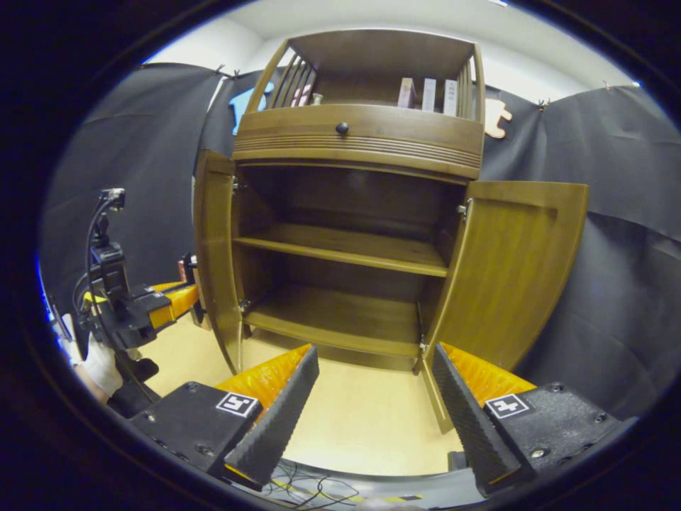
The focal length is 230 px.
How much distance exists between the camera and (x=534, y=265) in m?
0.177

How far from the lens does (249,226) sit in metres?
0.588

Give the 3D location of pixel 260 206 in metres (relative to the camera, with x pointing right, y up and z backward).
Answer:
(-0.237, 0.162, -0.622)

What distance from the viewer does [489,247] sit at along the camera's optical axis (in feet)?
0.936

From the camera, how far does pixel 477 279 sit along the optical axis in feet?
1.034

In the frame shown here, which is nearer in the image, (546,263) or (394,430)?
(546,263)

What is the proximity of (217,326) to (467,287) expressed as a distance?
43.1 cm

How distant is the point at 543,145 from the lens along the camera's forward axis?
23.57 inches

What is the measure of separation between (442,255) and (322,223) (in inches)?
16.90

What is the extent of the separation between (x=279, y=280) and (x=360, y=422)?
631mm

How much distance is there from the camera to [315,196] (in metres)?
0.775

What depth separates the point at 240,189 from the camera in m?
0.506

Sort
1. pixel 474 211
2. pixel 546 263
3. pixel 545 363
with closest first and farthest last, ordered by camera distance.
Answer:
pixel 546 263
pixel 474 211
pixel 545 363

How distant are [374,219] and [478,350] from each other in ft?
1.908

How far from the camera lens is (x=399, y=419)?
1.272ft

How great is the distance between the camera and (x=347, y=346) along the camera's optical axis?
55.9cm

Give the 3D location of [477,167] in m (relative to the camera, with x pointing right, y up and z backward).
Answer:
(0.254, 0.196, -0.346)

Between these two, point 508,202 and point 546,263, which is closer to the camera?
point 546,263

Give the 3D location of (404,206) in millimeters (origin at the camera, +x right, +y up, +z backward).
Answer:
(209, 187, -713)

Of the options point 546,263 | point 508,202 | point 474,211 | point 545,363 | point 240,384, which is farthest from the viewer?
point 545,363

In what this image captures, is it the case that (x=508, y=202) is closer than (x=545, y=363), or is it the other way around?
(x=508, y=202)

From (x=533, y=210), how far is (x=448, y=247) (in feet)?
1.013

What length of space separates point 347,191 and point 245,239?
390 millimetres
